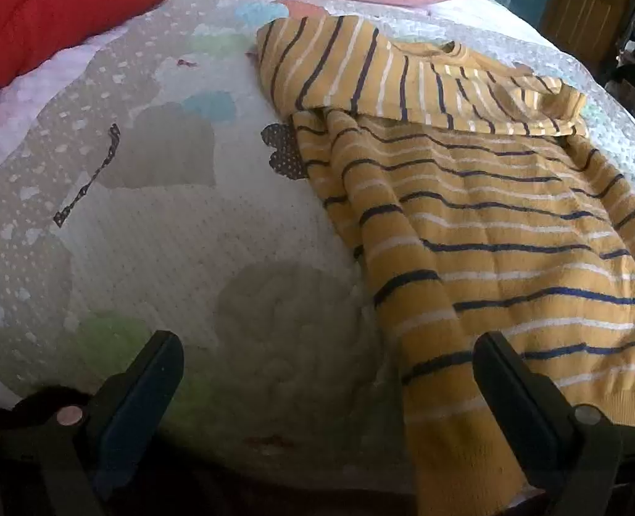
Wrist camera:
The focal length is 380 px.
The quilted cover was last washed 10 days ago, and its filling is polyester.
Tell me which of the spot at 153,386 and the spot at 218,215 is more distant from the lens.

spot at 218,215

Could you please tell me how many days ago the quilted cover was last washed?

The quilted cover was last washed 10 days ago.

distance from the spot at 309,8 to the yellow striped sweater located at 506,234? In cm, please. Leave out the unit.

48.4

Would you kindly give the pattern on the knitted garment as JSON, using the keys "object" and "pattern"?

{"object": "knitted garment", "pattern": "striped"}

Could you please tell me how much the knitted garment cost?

Sorry, the photo can't show that.

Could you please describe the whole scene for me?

A mustard-yellow knitted garment with dark and pale stripes lies partly folded on a quilted bed cover with soft-coloured printed shapes. Something red is at the upper left, and two dark gripper fingers reach in from the bottom of the view.

